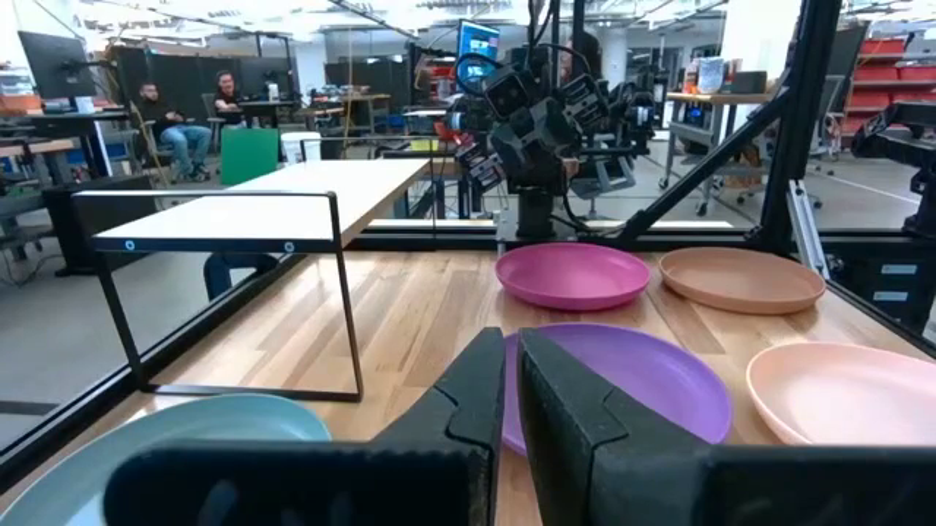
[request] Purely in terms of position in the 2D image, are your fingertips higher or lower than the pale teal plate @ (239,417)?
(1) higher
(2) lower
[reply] 1
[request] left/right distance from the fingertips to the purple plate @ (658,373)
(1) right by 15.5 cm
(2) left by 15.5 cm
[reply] 1
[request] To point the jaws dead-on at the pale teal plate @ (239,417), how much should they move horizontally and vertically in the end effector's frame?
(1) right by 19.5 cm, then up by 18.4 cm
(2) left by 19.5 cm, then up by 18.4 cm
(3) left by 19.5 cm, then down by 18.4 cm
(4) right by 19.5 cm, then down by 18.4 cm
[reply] 3
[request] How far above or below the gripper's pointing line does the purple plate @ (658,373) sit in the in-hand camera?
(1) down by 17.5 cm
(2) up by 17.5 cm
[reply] 1
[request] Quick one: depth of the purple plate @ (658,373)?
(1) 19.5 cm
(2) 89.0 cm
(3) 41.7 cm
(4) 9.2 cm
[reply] 3
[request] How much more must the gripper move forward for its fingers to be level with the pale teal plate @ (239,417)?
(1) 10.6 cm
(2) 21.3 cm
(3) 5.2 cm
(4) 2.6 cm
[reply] 2
